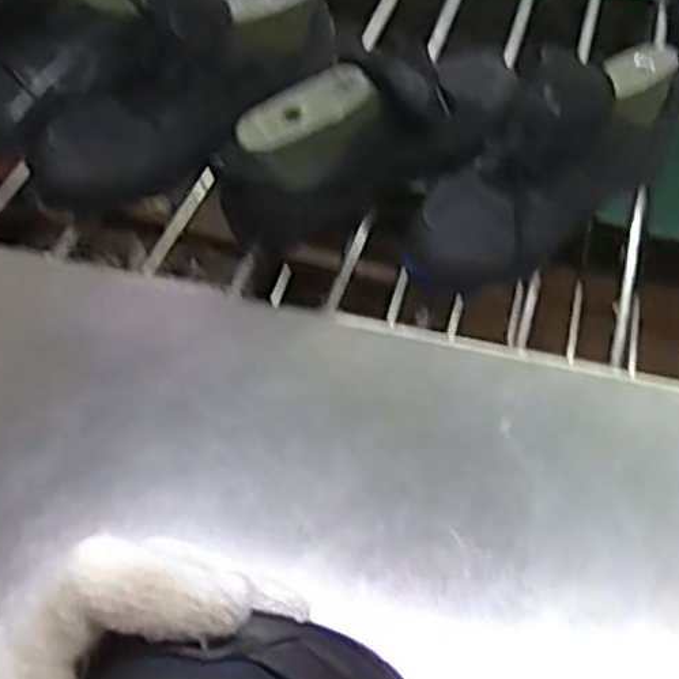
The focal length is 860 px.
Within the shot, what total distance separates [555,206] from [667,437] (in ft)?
0.59

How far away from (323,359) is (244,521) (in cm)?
12.5

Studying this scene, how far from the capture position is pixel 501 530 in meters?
0.50

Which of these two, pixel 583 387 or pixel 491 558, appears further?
pixel 583 387

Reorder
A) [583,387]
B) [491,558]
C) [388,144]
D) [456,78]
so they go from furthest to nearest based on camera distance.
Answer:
[456,78], [388,144], [583,387], [491,558]

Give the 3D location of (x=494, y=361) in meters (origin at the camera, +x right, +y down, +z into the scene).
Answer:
(0.104, 0.014, 0.563)

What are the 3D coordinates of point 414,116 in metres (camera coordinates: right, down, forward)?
(0.054, -0.160, 0.600)

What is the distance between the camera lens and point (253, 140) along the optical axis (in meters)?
0.57

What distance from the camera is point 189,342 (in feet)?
1.98

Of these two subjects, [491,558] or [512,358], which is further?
[512,358]

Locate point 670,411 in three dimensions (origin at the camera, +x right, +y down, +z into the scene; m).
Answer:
(0.210, 0.047, 0.525)

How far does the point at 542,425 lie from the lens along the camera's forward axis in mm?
529

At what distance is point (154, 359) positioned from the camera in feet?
1.94

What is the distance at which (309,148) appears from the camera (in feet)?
1.92

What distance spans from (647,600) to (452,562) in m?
0.11

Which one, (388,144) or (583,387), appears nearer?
(583,387)

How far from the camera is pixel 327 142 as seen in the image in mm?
590

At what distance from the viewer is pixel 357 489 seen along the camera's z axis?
1.696 ft

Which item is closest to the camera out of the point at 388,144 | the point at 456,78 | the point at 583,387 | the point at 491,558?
the point at 491,558

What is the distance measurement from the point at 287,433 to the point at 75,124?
0.30m

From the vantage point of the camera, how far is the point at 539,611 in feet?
1.55

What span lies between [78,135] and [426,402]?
336 mm

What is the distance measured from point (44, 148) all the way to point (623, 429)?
461 mm
